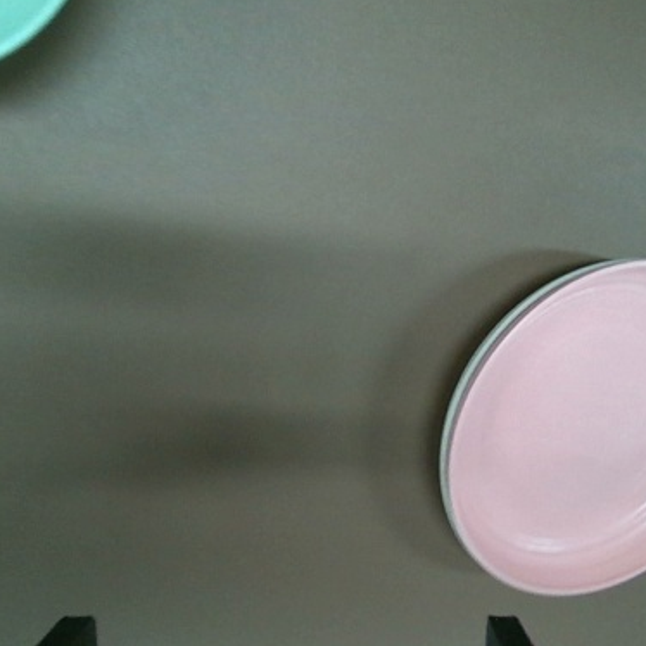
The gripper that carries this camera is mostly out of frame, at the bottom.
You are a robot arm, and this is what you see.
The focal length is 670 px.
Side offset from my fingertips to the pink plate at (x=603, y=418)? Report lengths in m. 0.164 meters right.
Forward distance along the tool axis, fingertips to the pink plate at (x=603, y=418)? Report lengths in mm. 222 millimeters.
